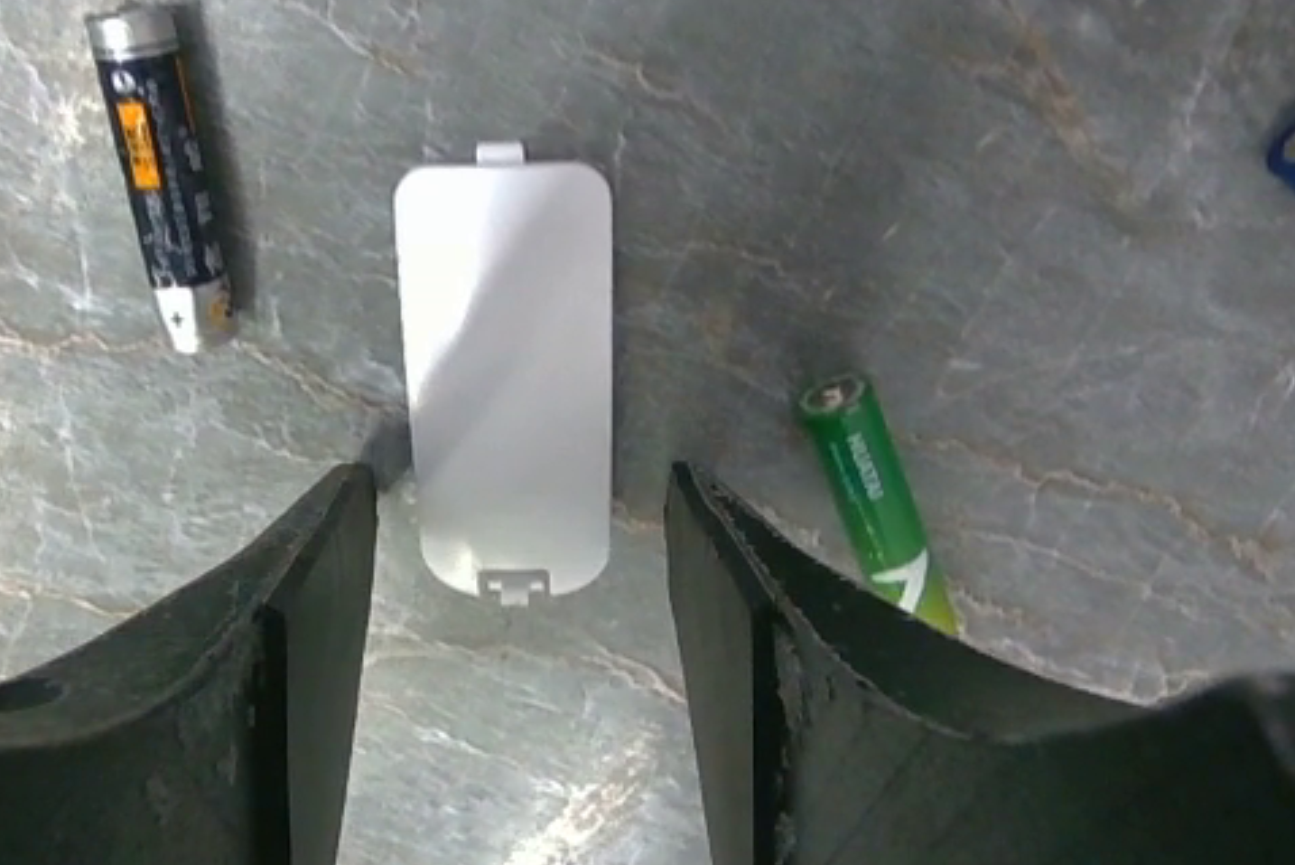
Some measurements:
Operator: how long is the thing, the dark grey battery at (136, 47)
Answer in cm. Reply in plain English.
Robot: In real life, the dark grey battery at (136, 47) is about 4.2 cm long.
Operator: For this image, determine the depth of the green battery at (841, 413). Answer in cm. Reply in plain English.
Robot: From the lens, the green battery at (841, 413) is about 13.6 cm away.
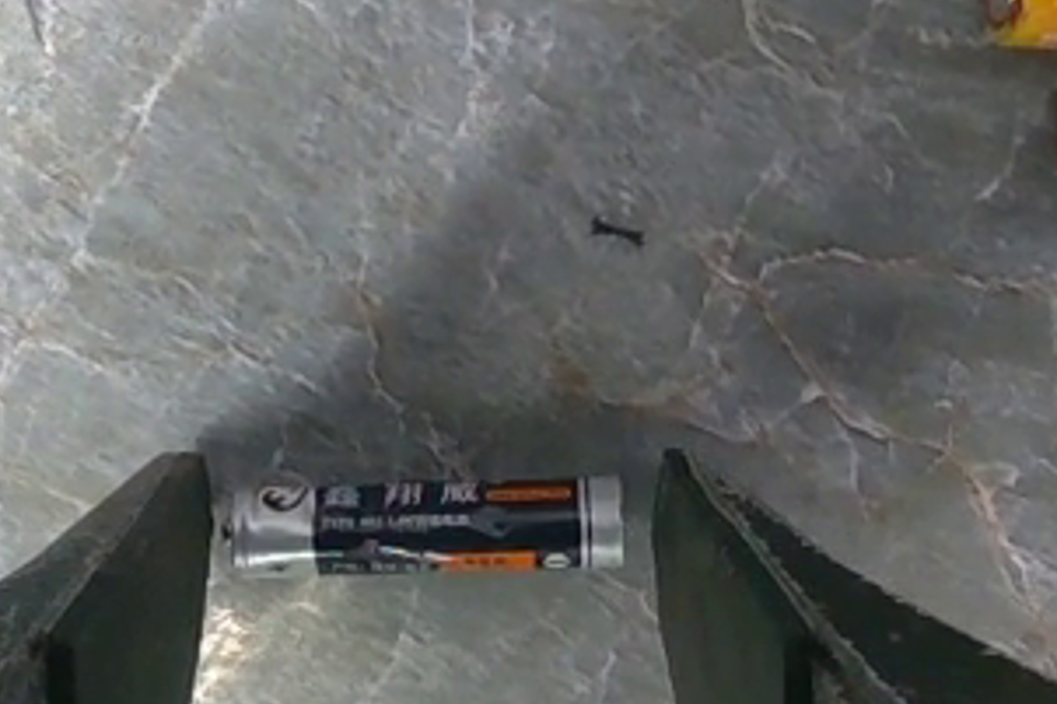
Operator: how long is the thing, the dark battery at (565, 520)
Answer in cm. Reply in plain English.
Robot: In real life, the dark battery at (565, 520) is about 4.3 cm long.
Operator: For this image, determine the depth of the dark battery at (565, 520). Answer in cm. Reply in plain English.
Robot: From the lens, the dark battery at (565, 520) is about 14.5 cm away.
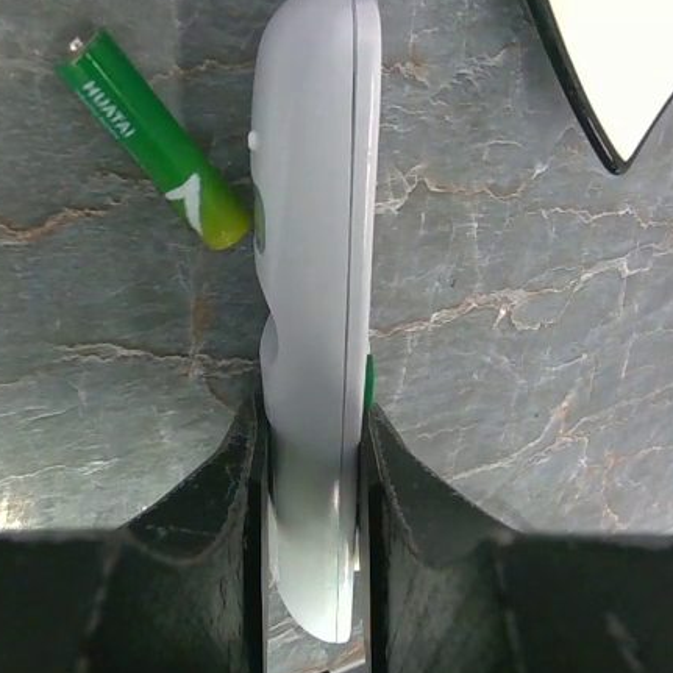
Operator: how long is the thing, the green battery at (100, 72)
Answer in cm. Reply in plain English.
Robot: In real life, the green battery at (100, 72) is about 4.3 cm long.
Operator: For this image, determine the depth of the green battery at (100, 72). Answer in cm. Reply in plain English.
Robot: From the lens, the green battery at (100, 72) is about 9.7 cm away.
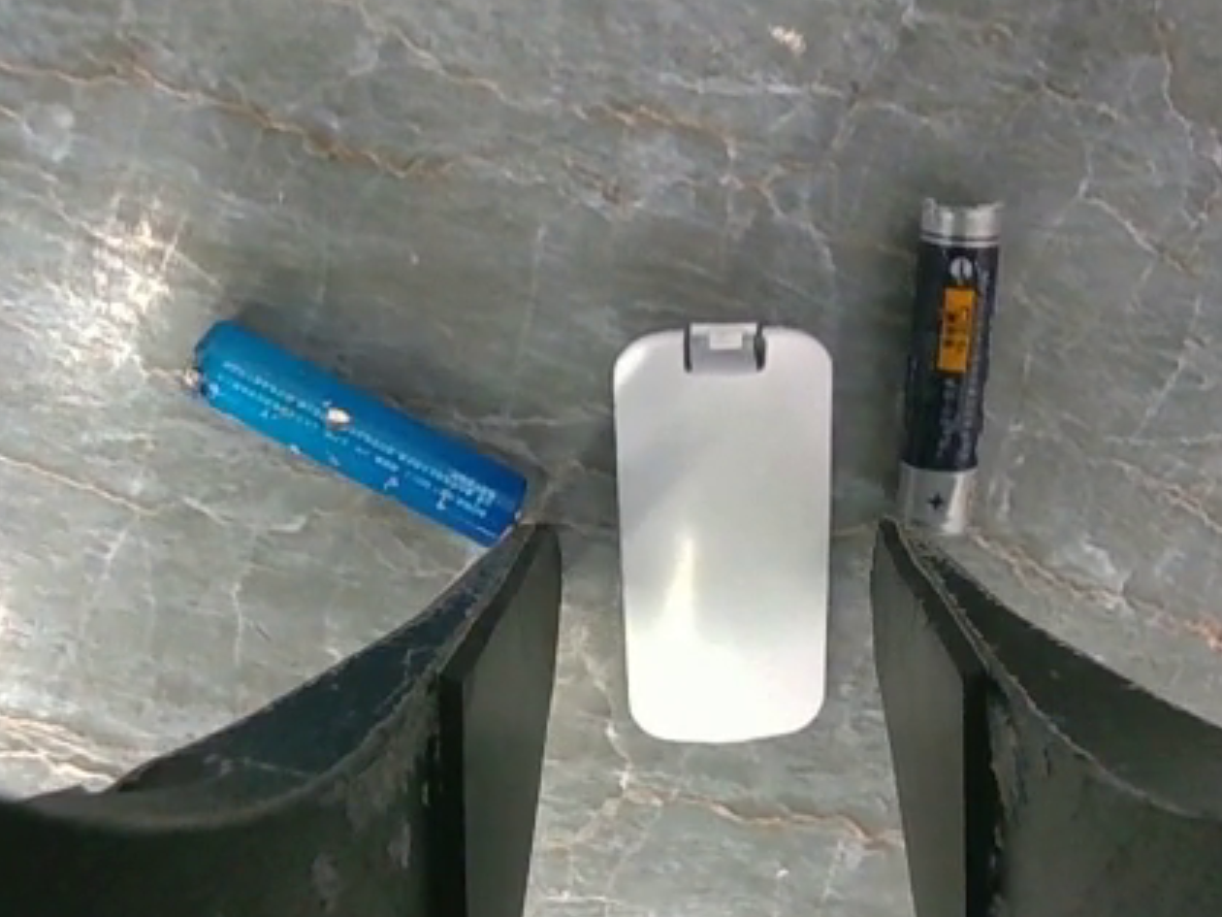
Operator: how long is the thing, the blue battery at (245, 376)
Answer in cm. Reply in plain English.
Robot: In real life, the blue battery at (245, 376) is about 4.3 cm long.
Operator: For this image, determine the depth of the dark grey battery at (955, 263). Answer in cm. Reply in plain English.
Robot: From the lens, the dark grey battery at (955, 263) is about 13.7 cm away.
